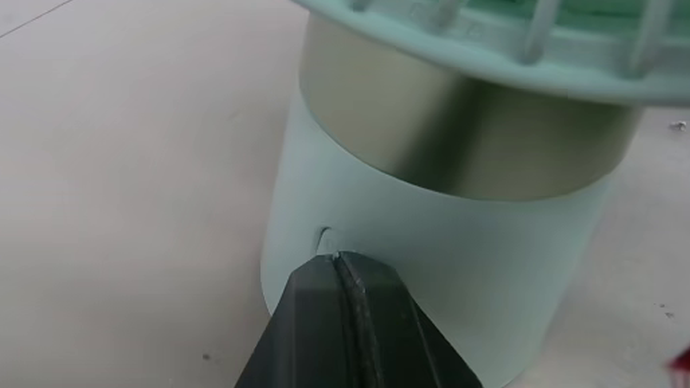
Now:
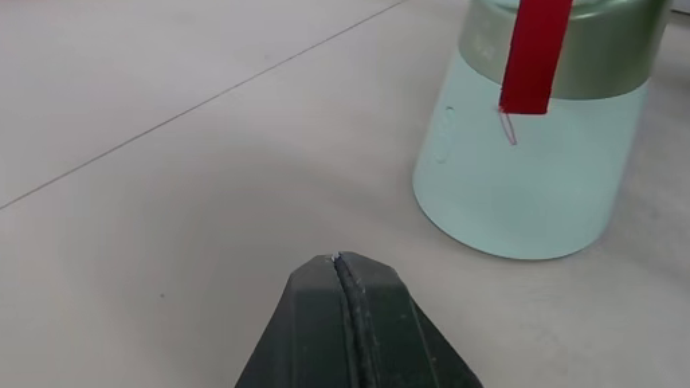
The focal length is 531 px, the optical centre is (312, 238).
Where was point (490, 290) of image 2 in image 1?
hidden
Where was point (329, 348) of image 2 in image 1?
on the gripper
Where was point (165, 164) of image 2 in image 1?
out of view
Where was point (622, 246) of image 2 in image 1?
hidden
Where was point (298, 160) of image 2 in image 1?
[48, 128]
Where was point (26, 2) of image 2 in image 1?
out of view
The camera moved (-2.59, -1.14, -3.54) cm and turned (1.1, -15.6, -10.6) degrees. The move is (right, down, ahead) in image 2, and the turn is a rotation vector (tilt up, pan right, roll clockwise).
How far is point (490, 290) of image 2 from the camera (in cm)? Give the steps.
Match in image 1: hidden, so can't triangulate
Estimated depth ≈ 18.4 cm
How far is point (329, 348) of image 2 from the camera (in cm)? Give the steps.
Match in image 1: it moves with the camera, so can't triangulate
Estimated depth ≈ 6.7 cm
